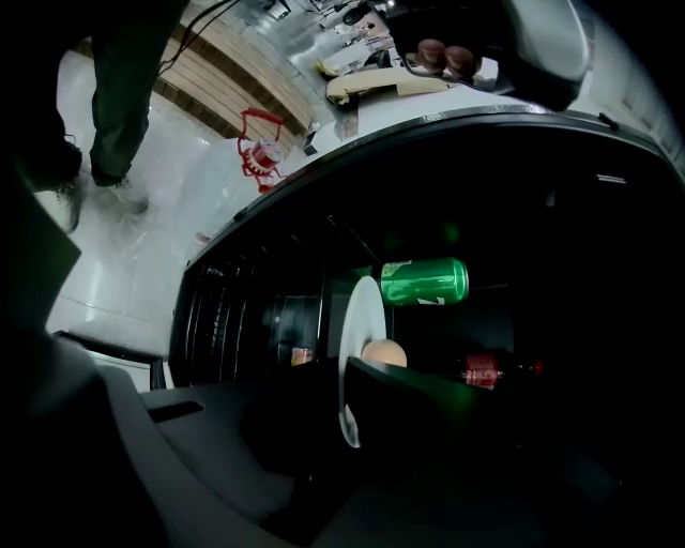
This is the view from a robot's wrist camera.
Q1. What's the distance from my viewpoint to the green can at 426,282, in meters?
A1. 0.180

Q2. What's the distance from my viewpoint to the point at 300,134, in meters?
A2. 0.854

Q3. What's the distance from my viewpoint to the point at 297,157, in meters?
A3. 0.941

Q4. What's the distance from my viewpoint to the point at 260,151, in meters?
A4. 0.247

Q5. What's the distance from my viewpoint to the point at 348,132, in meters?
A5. 0.982

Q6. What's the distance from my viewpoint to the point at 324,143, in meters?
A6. 0.988

